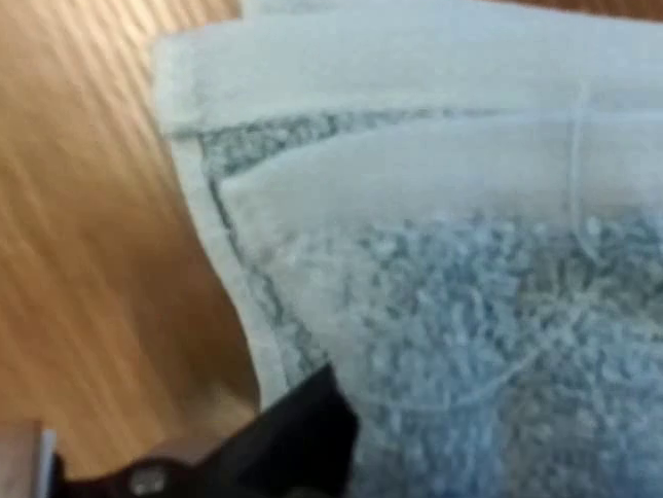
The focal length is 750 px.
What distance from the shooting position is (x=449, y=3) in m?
0.12

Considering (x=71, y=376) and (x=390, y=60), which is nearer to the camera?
(x=390, y=60)

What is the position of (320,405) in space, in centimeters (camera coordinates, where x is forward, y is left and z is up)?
(12.4, 0.2, -2.6)

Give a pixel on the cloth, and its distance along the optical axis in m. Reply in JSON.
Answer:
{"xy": [597, 285], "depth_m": 0.125}

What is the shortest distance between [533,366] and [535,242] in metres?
0.02

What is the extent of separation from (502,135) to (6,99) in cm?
8.7

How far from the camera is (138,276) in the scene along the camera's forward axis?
146 mm

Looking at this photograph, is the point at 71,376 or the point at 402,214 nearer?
the point at 402,214

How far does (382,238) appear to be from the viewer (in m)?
0.13

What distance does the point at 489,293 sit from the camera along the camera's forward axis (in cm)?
12.9

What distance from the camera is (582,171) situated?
121 millimetres

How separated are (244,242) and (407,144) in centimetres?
3.4

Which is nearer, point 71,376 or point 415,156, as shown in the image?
point 415,156

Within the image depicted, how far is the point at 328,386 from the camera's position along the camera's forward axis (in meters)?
0.13

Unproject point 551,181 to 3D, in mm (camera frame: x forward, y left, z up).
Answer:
(122, -36, 11)

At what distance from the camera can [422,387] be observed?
0.13 meters

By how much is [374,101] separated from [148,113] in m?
0.04

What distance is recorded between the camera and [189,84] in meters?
0.13
